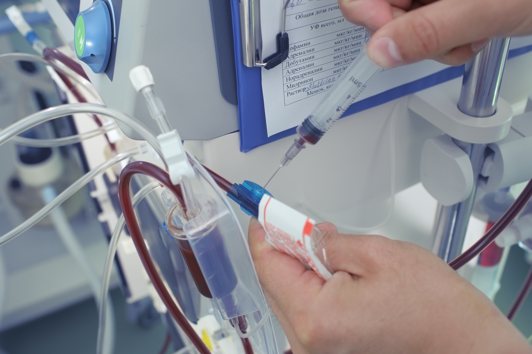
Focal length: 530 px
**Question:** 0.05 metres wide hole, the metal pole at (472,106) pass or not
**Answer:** Yes.

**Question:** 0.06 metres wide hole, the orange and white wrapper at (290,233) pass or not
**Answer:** Yes.

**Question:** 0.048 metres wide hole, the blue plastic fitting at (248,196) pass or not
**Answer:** Yes.

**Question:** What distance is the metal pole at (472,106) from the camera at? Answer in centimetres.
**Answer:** ~41.7 centimetres.

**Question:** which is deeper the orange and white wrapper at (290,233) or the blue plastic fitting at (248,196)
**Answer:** The blue plastic fitting.

